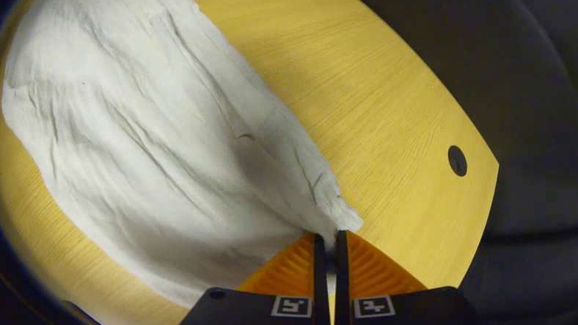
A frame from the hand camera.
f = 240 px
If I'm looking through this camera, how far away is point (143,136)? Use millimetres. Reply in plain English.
Relative to the camera, point (143,136) sits at a depth of 153mm.
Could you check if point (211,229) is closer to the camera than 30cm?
Yes.
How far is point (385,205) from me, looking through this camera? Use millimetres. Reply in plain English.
Relative to the camera, point (385,205) sits at a depth of 224mm.
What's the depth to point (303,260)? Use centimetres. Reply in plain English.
The distance between the lens and point (303,260) is 11.0cm.
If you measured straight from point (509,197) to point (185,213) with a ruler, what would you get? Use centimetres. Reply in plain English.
Straight-line distance, point (509,197) to point (185,213): 59.3cm.
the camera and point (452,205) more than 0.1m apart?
Yes.
